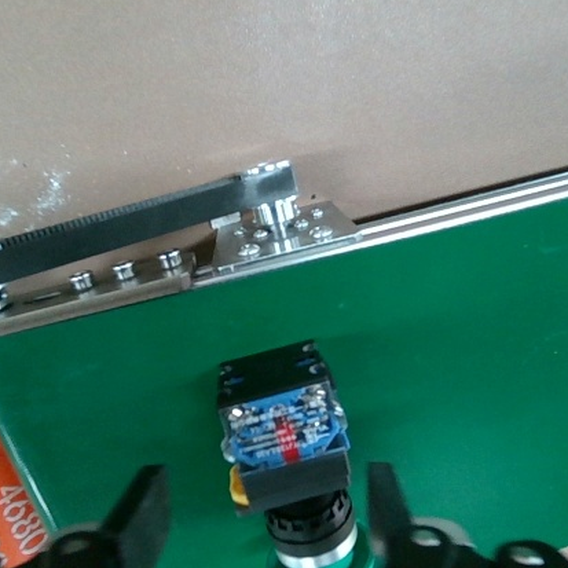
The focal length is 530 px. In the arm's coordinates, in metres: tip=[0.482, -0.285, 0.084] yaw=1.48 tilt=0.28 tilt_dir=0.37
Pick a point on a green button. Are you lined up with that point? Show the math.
Green button: pixel (288, 469)
Spot straight below the gripper: (267, 489)
Error right in the picture ≈ 0.006 m
Error up in the picture ≈ 0.012 m
Picture right, in the arm's axes = (cos(yaw), sin(yaw)) = (cos(1.48), sin(1.48)) = (0.091, 0.996)
Picture up, in the arm's axes = (-sin(yaw), cos(yaw)) = (-0.996, 0.091)
Move = error right × picture right + error up × picture up = 0.006 × (0.091, 0.996) + 0.012 × (-0.996, 0.091) = (-0.011, 0.007) m
Target = tip + move = (0.482, -0.285) + (-0.011, 0.007) = (0.471, -0.278) m
Length of the move = √((-0.011)² + 0.007²) = 0.013 m
Lined up (within 0.02 m)? 0.013 < 0.02, so yes
